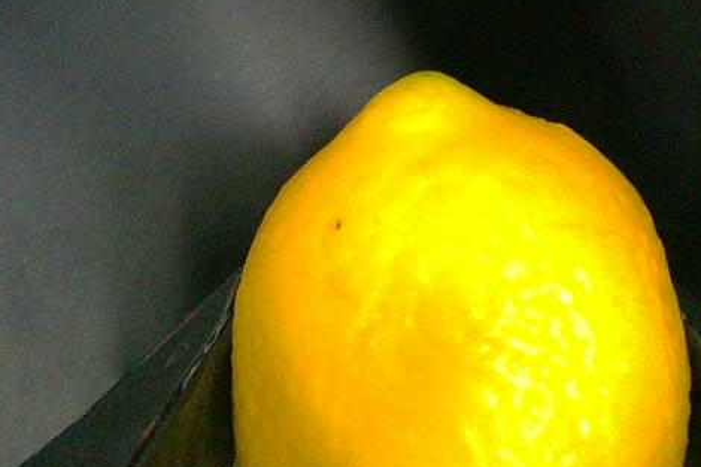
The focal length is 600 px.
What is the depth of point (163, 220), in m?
0.125
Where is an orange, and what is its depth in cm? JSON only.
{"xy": [458, 323], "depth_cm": 6.4}
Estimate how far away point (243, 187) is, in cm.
12.9
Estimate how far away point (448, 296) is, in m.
0.065
